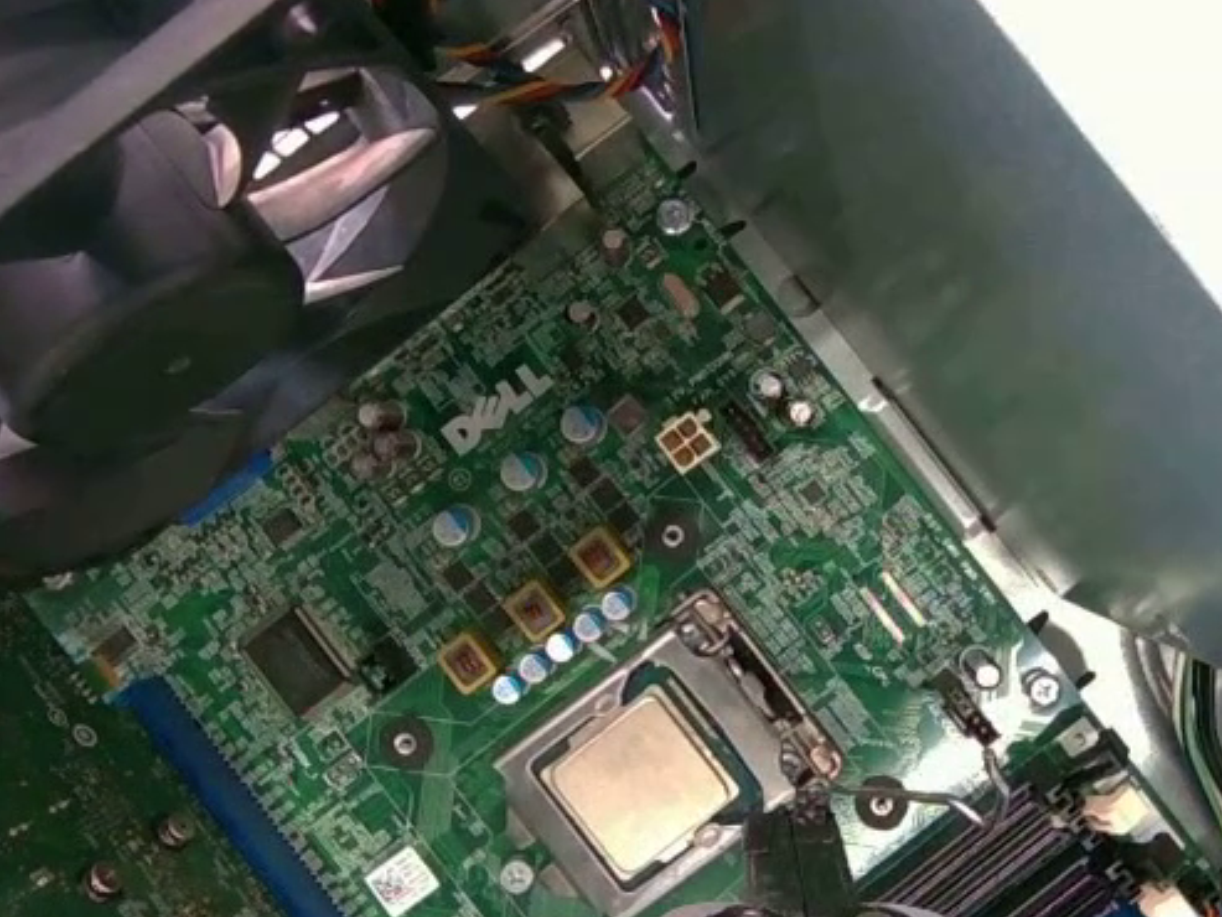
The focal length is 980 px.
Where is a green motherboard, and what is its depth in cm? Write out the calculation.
Position in the image: (412, 633)
Edge pixels: (296, 853), (879, 437)
Span in the image = √((879 − 296)² + (853 − 437)²) = 716 px
Physical span ≈ 15.9 cm
Depth = focal length × physical span ÷ span in the image = 980 × 15.9 ÷ 716 = 21.8 cm
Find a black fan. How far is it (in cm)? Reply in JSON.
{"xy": [209, 192], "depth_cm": 11.4}
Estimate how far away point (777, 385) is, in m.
0.21
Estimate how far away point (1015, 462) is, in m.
0.17
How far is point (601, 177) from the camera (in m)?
0.21
